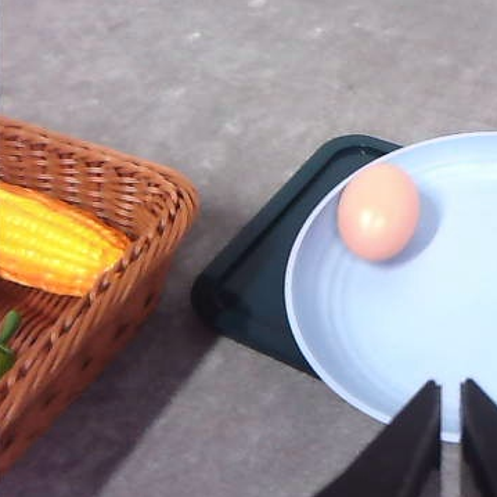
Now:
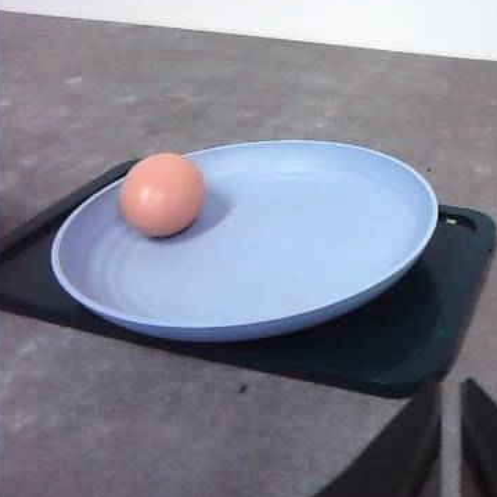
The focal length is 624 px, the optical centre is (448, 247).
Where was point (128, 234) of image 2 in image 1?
[346, 255]
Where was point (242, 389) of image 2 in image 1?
hidden
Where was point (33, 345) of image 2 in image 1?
[274, 395]
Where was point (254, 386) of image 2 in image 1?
hidden
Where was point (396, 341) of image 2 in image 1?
out of view
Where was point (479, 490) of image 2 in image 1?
on the gripper
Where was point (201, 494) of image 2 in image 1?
out of view
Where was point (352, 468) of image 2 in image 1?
on the gripper
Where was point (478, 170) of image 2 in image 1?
out of view
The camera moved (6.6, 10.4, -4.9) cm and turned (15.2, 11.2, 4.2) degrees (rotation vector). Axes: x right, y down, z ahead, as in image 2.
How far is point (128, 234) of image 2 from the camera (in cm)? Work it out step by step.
In image 1: (346, 255)
Lens distortion: small
Corrected for the turn = (346, 255) rotated by (-15.2, -11.2, -4.2) degrees = (214, 444)
Disparity in y = 444 - 234 = 210 px
Pixels from centre = 444 - 247 = 197 px
Depth = (focal length * move down - pixels from centre * move ahead) / disparity = (624 * 10.4 - 197 * (-4.9)) / 210 = (6489.6 - (-965.3)) / 210 = 7454.9 / 210 = 35.5 cm
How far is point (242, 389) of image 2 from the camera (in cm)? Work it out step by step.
In image 1: hidden, so can't triangulate
Depth by eye ≈ 27.9 cm
